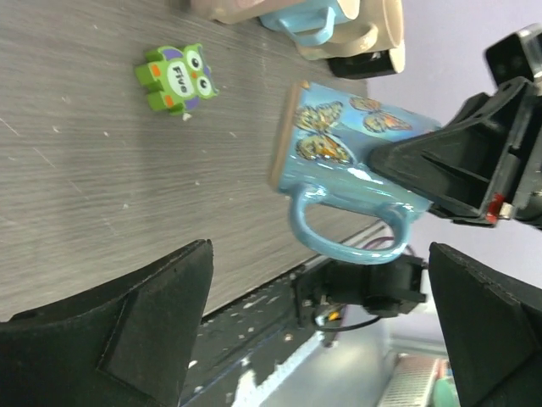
If a spotlight sweeping sideways lit the blue butterfly mug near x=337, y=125 first and then the green owl block near x=174, y=75, which way was it moving, left or right?
left

One person says the green owl block near x=174, y=75 is left of the blue butterfly mug in the camera view; another says right. Which word did the correct person use: right or left?
left

